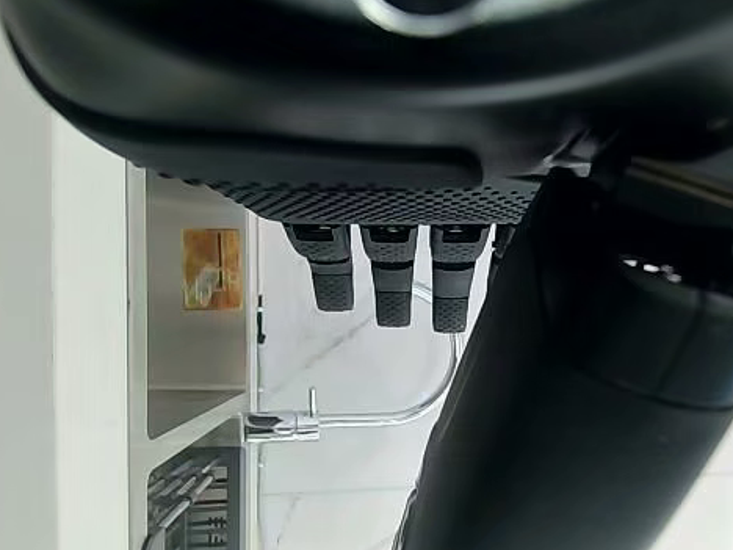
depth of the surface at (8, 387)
about 232 millimetres
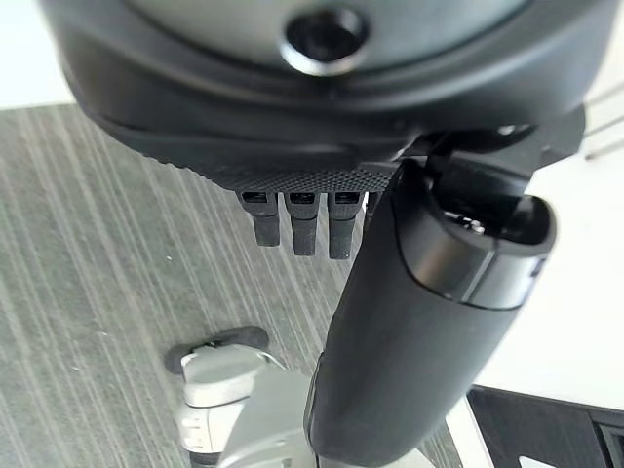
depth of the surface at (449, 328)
about 53 millimetres
